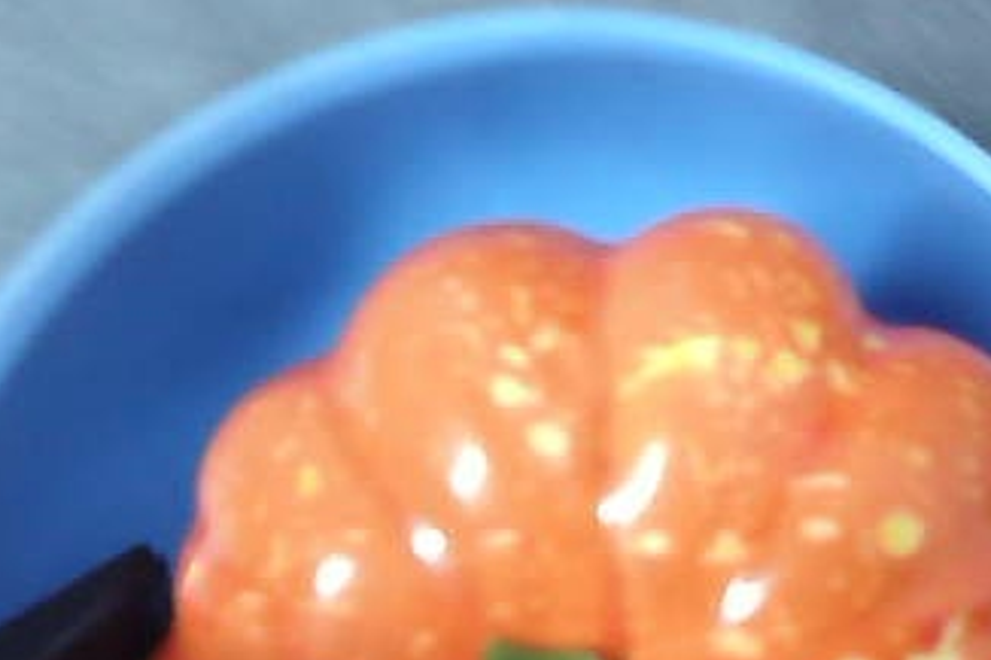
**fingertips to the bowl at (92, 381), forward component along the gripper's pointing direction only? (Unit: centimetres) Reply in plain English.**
3.1 cm along the approach axis.

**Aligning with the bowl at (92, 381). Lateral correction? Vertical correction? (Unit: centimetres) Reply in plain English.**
Adjust 6.0 cm to the left and 0.5 cm up.

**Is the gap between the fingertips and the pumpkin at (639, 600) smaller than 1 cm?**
no

